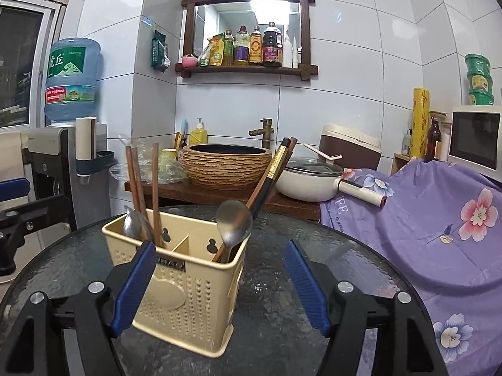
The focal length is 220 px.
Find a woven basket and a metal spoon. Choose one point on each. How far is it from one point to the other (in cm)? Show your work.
Woven basket: at (238, 169), depth ≈ 80.8 cm
Metal spoon: at (234, 220), depth ≈ 19.7 cm
Difference across the image ≈ 10.2 cm
Depth difference = 80.8 − 19.7 = 61.1 cm
Straight-line distance = √(difference across the image² + depth difference²) = √(10.2² + 61.1²) = 61.9 cm
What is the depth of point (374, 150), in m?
0.796
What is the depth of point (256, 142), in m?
1.169
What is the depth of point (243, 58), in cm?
99.2
